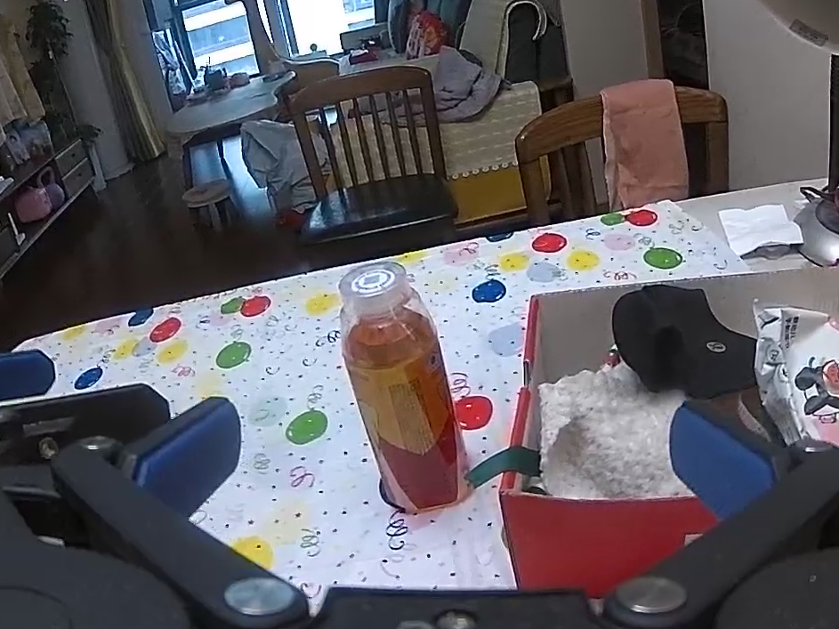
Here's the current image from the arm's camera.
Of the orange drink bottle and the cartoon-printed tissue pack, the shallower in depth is the cartoon-printed tissue pack.
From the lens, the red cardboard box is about 33.3 centimetres away.
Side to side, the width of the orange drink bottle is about 6.3 centimetres.
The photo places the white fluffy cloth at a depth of 39.2 centimetres.
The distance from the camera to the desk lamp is 50.0 centimetres.
